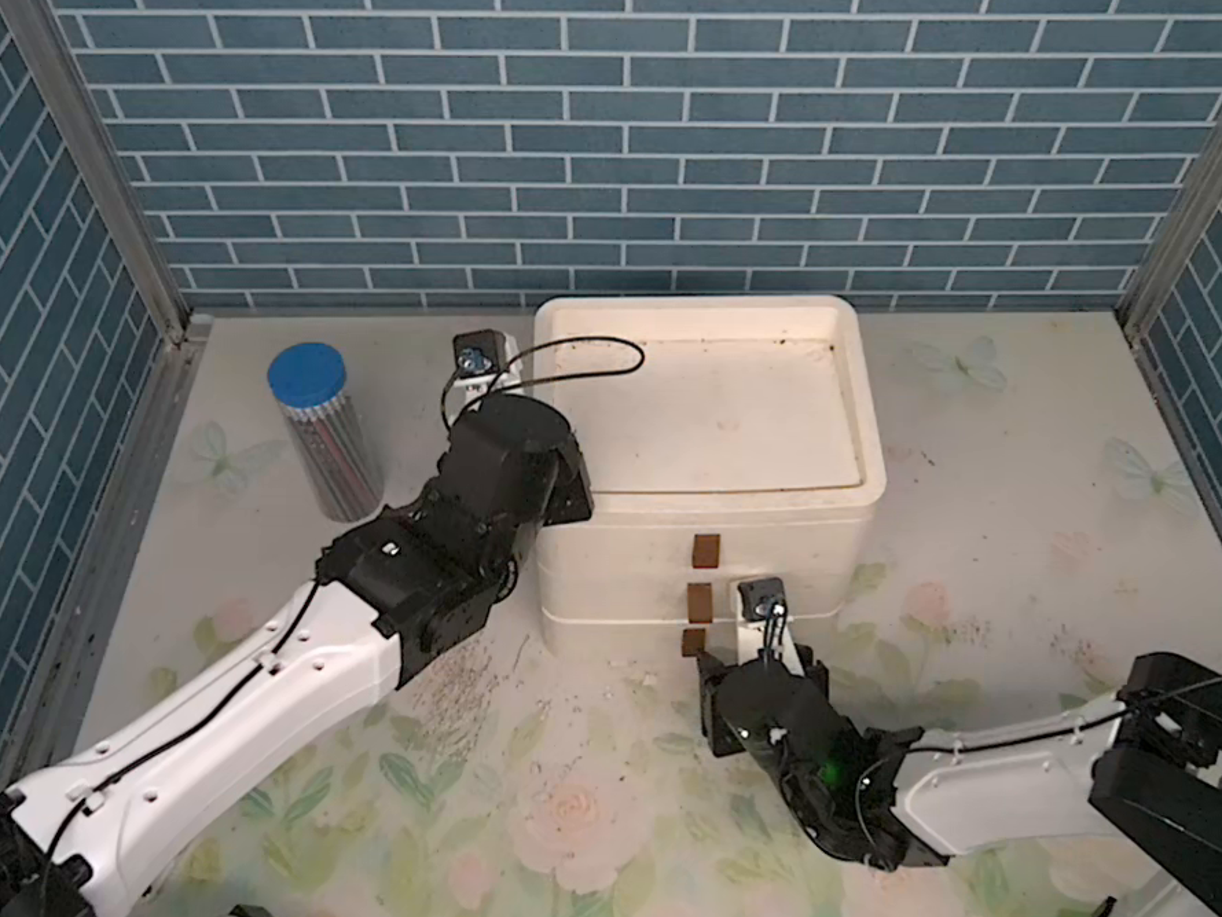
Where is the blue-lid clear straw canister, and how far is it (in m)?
(309, 377), 0.903 m
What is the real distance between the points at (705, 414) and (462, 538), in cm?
29.3
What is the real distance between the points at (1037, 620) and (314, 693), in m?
0.743
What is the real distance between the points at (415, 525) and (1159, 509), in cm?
84.4
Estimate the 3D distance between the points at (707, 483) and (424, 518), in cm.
25.7
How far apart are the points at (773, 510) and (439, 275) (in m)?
0.628
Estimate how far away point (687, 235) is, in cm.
118.6
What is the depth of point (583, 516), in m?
0.716
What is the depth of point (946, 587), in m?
1.003
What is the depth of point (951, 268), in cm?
123.1
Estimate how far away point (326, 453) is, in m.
0.957
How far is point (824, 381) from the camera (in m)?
0.856
